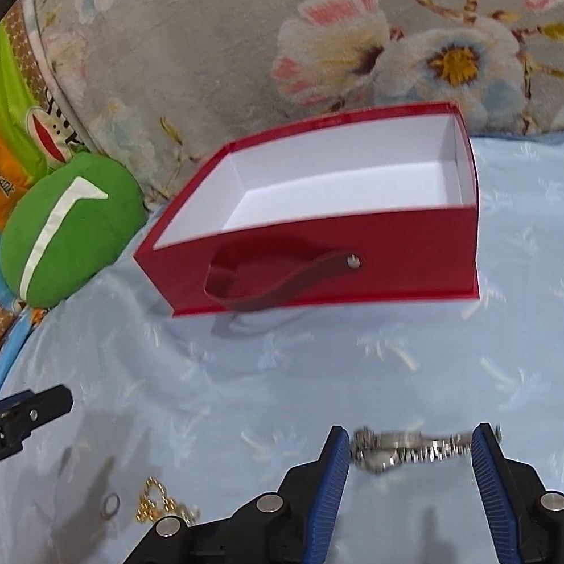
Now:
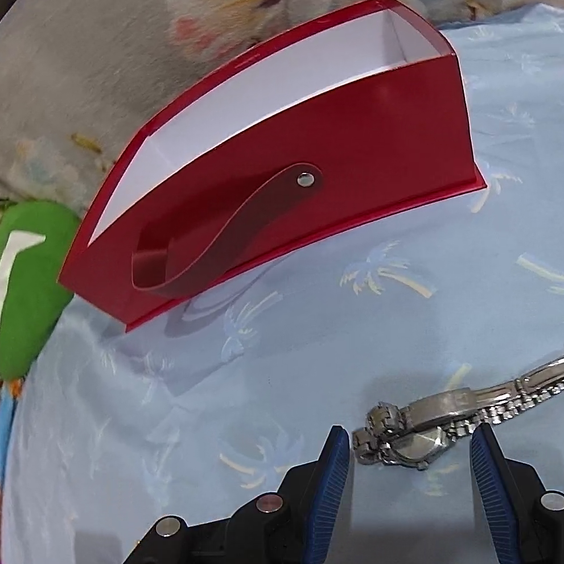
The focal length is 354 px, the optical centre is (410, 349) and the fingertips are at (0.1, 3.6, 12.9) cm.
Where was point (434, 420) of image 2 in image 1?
[394, 447]
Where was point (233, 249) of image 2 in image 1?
[287, 293]
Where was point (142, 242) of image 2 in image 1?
[216, 258]
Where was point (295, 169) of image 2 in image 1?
[348, 254]
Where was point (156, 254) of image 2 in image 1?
[227, 273]
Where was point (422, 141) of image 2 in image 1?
[440, 257]
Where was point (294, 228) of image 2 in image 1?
[334, 289]
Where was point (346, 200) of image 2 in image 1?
[377, 282]
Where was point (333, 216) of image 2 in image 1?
[365, 289]
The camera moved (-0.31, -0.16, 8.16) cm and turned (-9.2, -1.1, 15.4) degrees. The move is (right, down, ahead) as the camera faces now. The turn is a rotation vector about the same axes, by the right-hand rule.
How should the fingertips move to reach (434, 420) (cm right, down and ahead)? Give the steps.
Same point in image 1: (394, 447)
Lens distortion: too large to triangulate
Depth ≈ 12.8 cm
Right of the camera = (x - centre x) * depth / focal length = (434 - 410) * 12.8 / 354 = 0.9 cm
Down from the camera = (y - centre y) * depth / focal length = (420 - 349) * 12.8 / 354 = 2.6 cm
From the fingertips = (right, down, depth) - fingertips = (0.9, 2.6, 12.8) - (0.1, 3.6, 12.9) = (0.8, -1.0, -0.1) cm
Between the fingers? maybe
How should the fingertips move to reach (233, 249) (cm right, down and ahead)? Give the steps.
Same point in image 1: (287, 293)
Lens distortion: too large to triangulate
Depth ≈ 18.2 cm
Right of the camera ≈ -10.3 cm
Down from the camera ≈ -5.8 cm
From the fingertips = (right, down, depth) - fingertips = (-10.3, -5.8, 18.2) - (0.1, 3.6, 12.9) = (-10.4, -9.4, 5.3) cm
Between the fingers? no
